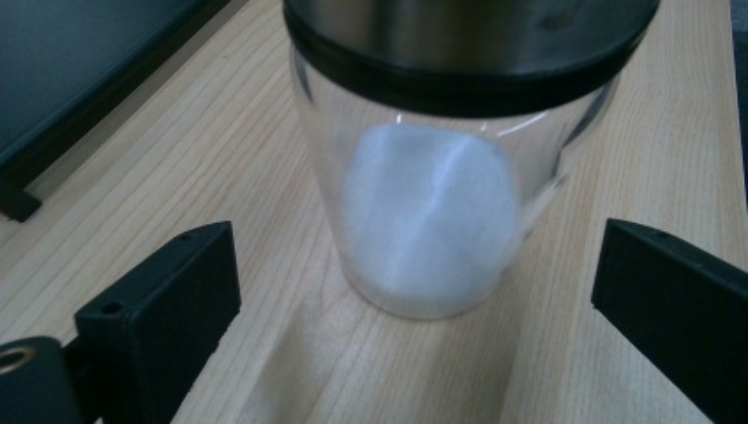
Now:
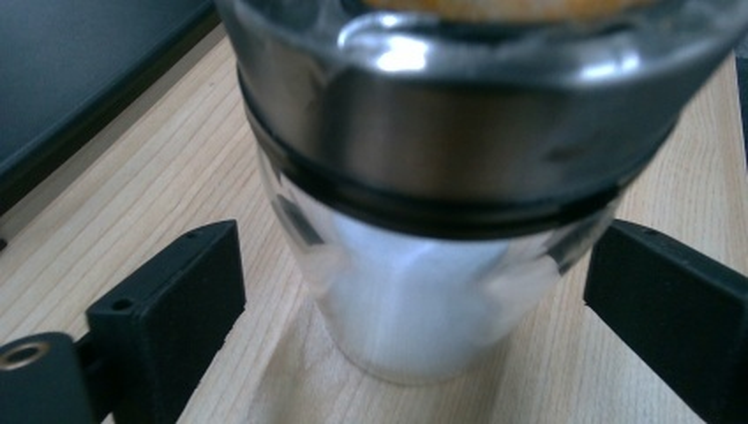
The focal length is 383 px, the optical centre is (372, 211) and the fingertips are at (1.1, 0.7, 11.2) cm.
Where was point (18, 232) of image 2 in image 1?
[51, 193]
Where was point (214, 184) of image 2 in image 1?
[232, 148]
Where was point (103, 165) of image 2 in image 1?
[126, 132]
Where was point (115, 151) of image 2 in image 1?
[137, 119]
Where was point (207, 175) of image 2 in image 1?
[225, 140]
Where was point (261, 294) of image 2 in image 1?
[280, 244]
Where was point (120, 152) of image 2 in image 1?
[142, 120]
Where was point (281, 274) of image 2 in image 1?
[298, 226]
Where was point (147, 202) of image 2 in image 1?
[169, 164]
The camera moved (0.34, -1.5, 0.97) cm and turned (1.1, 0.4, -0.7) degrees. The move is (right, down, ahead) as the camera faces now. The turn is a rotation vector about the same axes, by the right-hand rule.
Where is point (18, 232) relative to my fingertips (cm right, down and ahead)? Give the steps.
In image 1: (51, 193)
Lens distortion: small
Without the rotation = (51, 193) rotated by (-1.1, -0.4, 0.7) degrees = (47, 196)
Disparity in y = 196 - 232 = -36 px
Pixels from centre = 196 - 211 = -15 px
Depth = (focal length * move down - pixels from centre * move ahead) / disparity = (383 * (-1.5) - (-15) * 0.97) / (-36) = (-574.5 - (-14.55)) / (-36) = -559.95 / (-36) = 15.6 cm
Right of the camera: about -14.6 cm
Down from the camera: about 0.9 cm
Offset = (right, down, depth) - fingertips = (-14.6, 0.9, 15.6) - (1.1, 0.7, 11.2) = (-15.7, 0.2, 4.4) cm
Would the fingertips close on that exact spot? no
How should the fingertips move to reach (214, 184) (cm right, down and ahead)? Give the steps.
In image 1: (232, 148)
Lens distortion: small
Without the rotation = (232, 148) rotated by (-1.1, -0.4, 0.7) degrees = (230, 154)
Disparity in y = 154 - 184 = -30 px
Pixels from centre = 154 - 211 = -57 px
Depth = (focal length * move down - pixels from centre * move ahead) / disparity = (383 * (-1.5) - (-57) * 0.97) / (-30) = (-574.5 - (-55.29)) / (-30) = -519.21 / (-30) = 17.3 cm
Right of the camera = (x - centre x) * depth / focal length = (214 - 372) * 17.3 / 383 = -7.1 cm
Down from the camera = (y - centre y) * depth / focal length = (184 - 211) * 17.3 / 383 = -1.2 cm
Offset = (right, down, depth) - fingertips = (-7.1, -1.2, 17.3) - (1.1, 0.7, 11.2) = (-8.2, -1.9, 6.1) cm
Would the fingertips close on that exact spot? no
